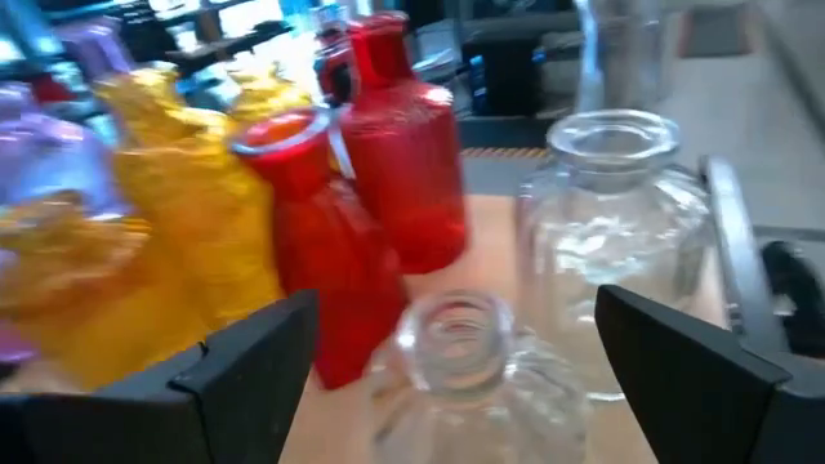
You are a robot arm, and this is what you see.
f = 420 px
The left/right gap between the gripper fingers and the red vase located at <400, 120> measures two centimetres to the left.
For the fingers to line up with the yellow vase located at <96, 300>, the hand should shift fourteen centimetres to the left.
The red vase located at <400, 120> lies ahead of the gripper tips, along the gripper axis, by ten centimetres.
In this image, the depth of the yellow vase located at <96, 300> is roughly sixteen centimetres.
